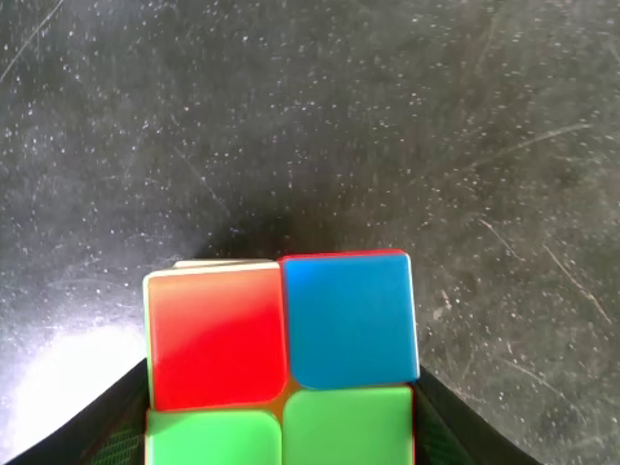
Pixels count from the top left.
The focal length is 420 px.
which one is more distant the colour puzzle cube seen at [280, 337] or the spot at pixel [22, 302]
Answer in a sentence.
Of the colour puzzle cube seen at [280, 337] and the spot at pixel [22, 302], the more remote from the camera is the spot at pixel [22, 302].
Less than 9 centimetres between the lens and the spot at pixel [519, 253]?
No.
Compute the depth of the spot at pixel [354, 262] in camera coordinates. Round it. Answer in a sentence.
Along the camera's viewing axis, the spot at pixel [354, 262] is 0.09 metres out.
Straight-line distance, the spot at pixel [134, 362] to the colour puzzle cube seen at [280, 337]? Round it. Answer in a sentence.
Measured in 3D, the distance from the spot at pixel [134, 362] to the colour puzzle cube seen at [280, 337] is 0.07 metres.
